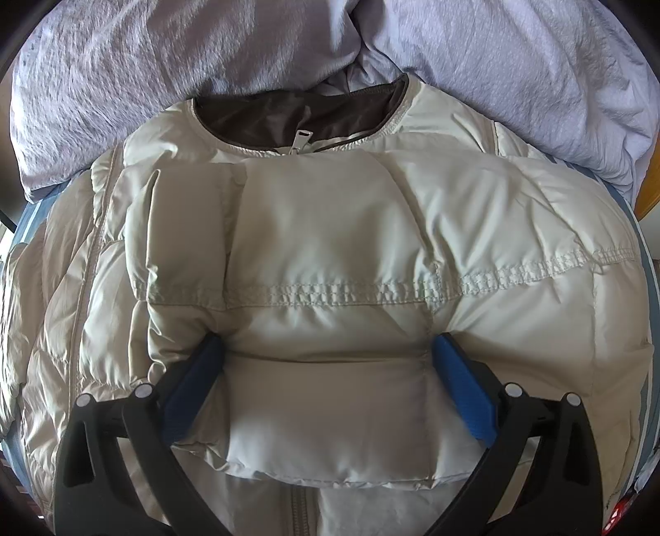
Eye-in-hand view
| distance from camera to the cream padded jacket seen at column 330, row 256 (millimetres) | 97 |
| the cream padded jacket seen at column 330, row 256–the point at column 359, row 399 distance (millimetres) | 57 |
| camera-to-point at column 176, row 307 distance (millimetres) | 86 |
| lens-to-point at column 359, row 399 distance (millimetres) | 88 |
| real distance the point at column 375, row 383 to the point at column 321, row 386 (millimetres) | 21 |
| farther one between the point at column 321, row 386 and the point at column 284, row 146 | point at column 284, row 146 |
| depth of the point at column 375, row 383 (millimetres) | 92 |
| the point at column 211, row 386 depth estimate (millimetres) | 84 |
